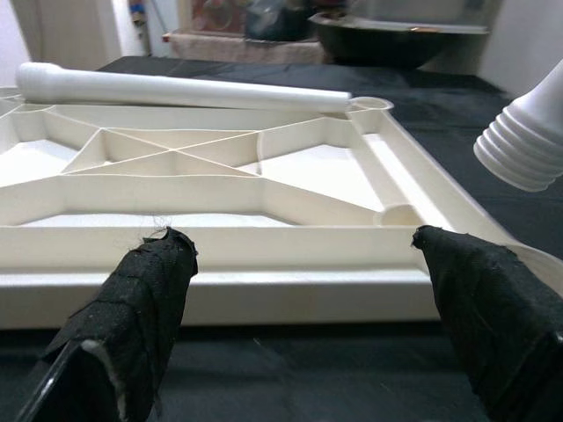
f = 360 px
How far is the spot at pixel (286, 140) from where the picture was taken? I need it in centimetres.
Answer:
About 30.1 centimetres.
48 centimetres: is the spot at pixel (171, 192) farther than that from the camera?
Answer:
No.
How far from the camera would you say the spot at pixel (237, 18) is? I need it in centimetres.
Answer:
About 88.8 centimetres.
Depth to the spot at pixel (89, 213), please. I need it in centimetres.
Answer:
About 21.5 centimetres.
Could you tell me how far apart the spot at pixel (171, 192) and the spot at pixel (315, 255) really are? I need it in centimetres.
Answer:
About 10.2 centimetres.
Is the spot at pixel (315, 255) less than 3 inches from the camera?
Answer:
No.
